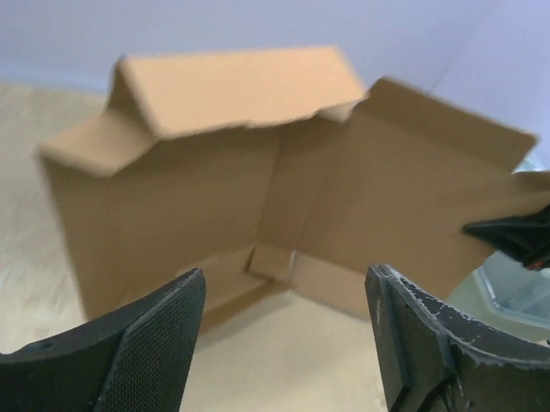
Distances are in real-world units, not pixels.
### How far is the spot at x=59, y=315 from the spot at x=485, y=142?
Approximately 47.6cm.

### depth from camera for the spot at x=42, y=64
Approximately 63.2cm.

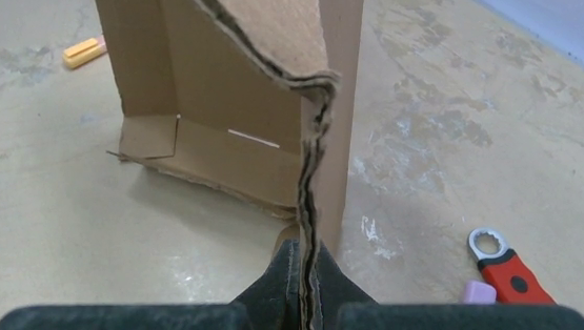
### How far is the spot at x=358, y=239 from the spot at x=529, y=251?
Approximately 14.4cm.

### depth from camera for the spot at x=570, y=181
Approximately 41.9cm.

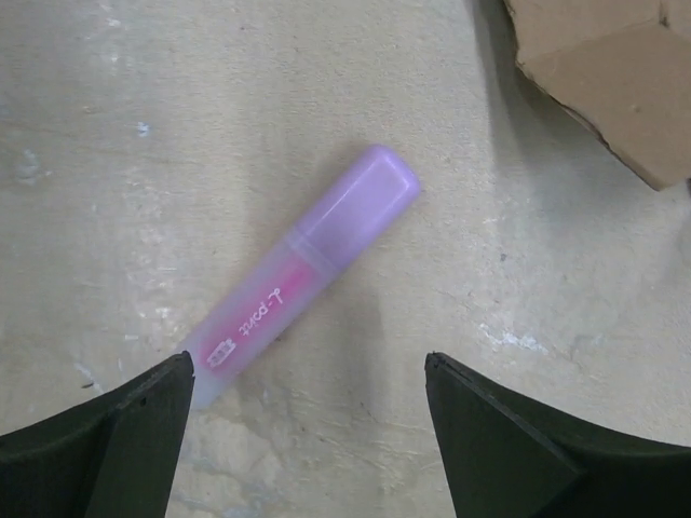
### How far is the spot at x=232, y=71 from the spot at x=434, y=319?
Approximately 11.7cm.

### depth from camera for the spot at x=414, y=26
Approximately 16.2cm.

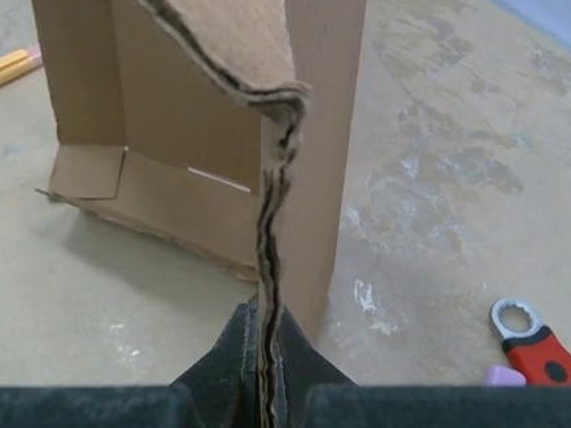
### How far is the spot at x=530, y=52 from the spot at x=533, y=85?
Approximately 5.5cm.

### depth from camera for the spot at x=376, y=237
Approximately 43.2cm.

